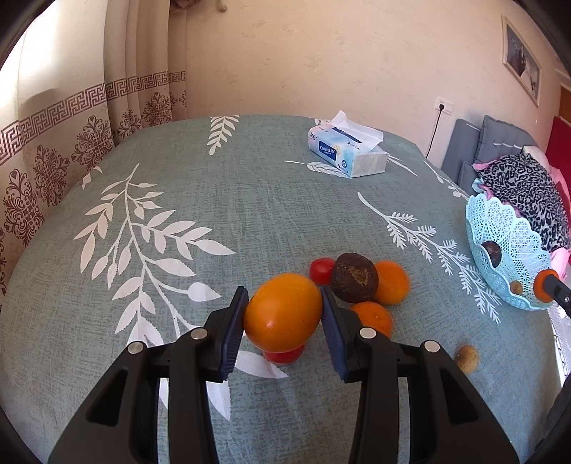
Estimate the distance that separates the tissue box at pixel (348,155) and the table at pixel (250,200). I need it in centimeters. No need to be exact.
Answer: I'd say 17 cm.
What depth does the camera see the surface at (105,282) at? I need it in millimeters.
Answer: Close to 161 mm.
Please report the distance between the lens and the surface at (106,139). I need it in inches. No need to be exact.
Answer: Approximately 14 in.
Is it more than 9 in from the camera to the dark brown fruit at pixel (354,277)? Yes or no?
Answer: No
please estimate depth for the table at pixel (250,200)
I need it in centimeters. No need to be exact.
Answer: I'd estimate 27 cm.
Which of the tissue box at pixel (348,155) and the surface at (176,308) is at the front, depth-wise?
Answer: It looks like the surface at (176,308) is nearer.
